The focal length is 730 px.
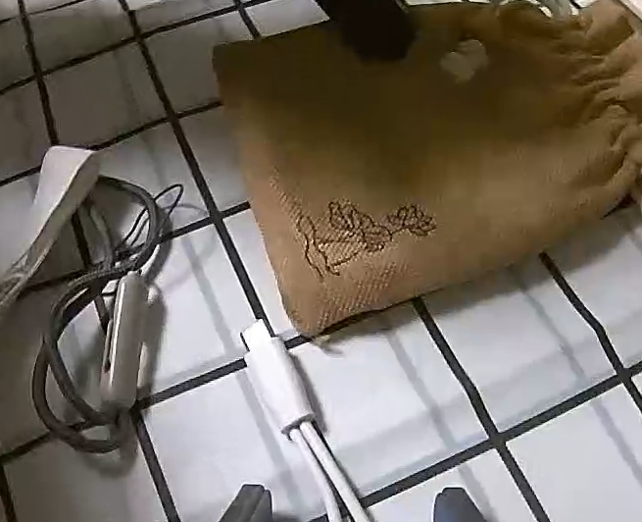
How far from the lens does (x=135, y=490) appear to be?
0.555ft

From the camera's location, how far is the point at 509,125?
0.666 feet

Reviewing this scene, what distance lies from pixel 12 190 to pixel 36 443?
0.294ft

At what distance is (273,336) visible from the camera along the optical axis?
0.190 m

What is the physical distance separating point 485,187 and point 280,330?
0.067m

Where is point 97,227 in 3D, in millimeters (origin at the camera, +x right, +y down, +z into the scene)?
(-67, -11, 214)

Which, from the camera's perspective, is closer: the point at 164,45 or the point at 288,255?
the point at 288,255

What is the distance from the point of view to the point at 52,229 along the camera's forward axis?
0.204 m

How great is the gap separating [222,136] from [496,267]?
9.7 cm

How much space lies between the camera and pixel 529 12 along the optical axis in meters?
0.216

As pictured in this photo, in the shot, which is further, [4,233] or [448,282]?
[4,233]

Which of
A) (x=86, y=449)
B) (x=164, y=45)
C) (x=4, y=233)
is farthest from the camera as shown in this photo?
(x=164, y=45)

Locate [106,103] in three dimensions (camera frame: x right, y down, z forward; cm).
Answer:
(-7.5, -5.6, 24.5)

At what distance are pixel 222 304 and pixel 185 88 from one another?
0.089 metres

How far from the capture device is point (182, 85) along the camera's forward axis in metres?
0.248

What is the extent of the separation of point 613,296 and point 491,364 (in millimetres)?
42

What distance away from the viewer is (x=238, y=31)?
0.263 m

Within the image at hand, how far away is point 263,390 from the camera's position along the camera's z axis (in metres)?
0.182

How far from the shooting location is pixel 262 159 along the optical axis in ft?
0.665

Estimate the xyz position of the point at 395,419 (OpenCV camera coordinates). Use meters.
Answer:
(0.018, 0.039, 0.177)

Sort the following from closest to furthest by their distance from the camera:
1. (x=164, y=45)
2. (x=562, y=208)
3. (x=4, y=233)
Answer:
(x=562, y=208)
(x=4, y=233)
(x=164, y=45)

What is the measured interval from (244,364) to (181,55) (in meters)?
0.127

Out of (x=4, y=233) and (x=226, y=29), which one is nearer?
(x=4, y=233)
